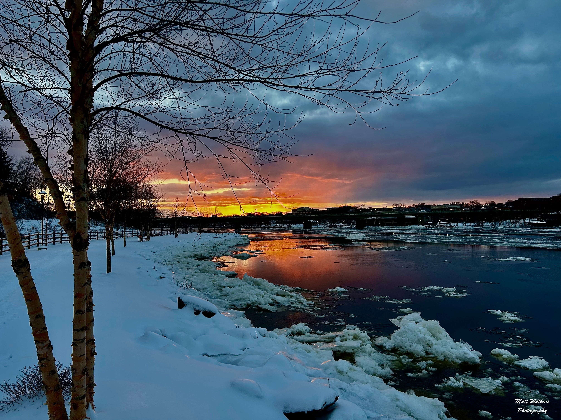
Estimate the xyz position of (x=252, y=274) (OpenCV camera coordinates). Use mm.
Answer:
(-2096, 4752, 21797)

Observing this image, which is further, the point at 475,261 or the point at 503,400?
the point at 475,261

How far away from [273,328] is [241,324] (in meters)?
1.20

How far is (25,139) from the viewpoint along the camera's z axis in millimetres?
2342

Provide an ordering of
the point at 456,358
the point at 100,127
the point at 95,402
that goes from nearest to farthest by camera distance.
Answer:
the point at 95,402 → the point at 100,127 → the point at 456,358

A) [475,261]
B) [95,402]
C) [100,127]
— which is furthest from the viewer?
[475,261]

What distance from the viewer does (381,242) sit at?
1964 inches

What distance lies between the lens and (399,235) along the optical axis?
6719 centimetres

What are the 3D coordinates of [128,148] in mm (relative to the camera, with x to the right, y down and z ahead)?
(-7939, -3213, 15367)

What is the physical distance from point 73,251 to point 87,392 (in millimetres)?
1733

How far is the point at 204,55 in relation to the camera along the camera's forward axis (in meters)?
3.03

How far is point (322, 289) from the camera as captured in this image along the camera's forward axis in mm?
16344

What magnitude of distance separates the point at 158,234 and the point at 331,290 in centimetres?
5019

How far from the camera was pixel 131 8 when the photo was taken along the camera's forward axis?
2.74 meters

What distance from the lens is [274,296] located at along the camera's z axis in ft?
46.0

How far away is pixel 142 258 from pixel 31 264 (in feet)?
28.4

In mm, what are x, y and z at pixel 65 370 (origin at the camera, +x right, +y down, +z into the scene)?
(-2885, 2156, 3957)

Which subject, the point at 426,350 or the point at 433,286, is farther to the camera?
the point at 433,286

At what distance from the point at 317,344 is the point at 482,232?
79.7m

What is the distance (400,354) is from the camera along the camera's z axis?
27.4 feet

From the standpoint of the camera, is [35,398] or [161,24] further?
[35,398]

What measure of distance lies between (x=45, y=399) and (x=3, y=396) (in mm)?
485

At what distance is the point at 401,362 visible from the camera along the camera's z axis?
7871mm
